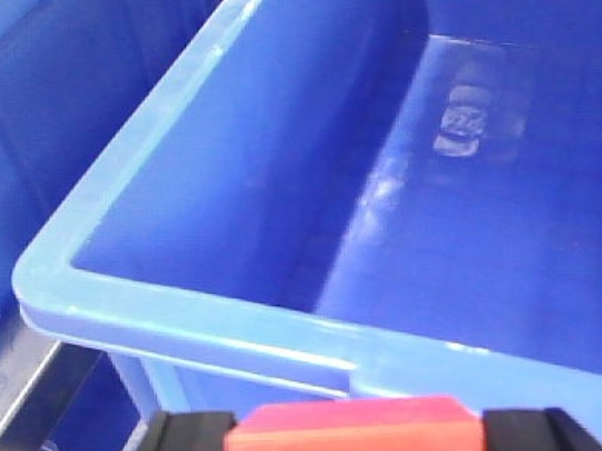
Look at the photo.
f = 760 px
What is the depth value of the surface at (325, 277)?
0.458 metres.

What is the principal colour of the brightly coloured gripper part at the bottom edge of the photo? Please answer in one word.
Red

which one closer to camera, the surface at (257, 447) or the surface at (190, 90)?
The surface at (257, 447).

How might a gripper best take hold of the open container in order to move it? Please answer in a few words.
Grasp it firmly by the rim.

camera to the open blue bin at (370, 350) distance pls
0.219 metres.

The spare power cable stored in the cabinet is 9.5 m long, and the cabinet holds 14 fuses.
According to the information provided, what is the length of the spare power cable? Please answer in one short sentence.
The spare power cable is 9.5 m long.

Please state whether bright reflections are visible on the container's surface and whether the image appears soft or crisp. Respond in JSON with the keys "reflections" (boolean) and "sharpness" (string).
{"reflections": true, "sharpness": "soft"}

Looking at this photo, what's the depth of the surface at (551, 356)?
0.405 metres.

